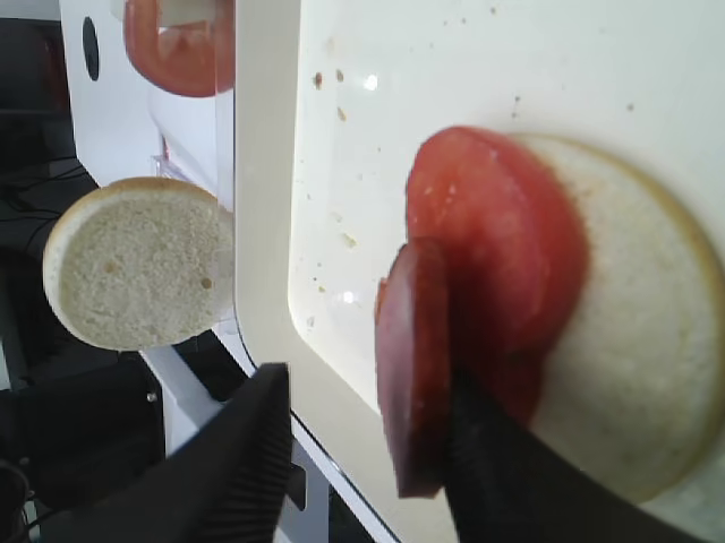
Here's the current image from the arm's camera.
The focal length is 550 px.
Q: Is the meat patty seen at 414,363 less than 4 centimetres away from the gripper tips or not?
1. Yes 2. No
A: 1. Yes
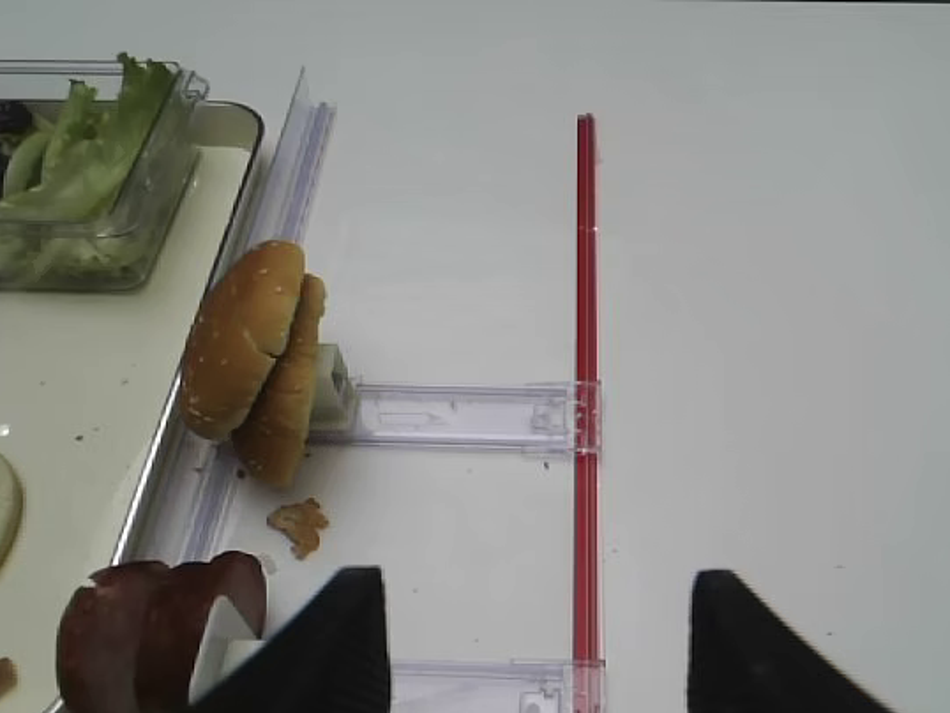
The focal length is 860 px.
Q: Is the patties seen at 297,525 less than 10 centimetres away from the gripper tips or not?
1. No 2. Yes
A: 1. No
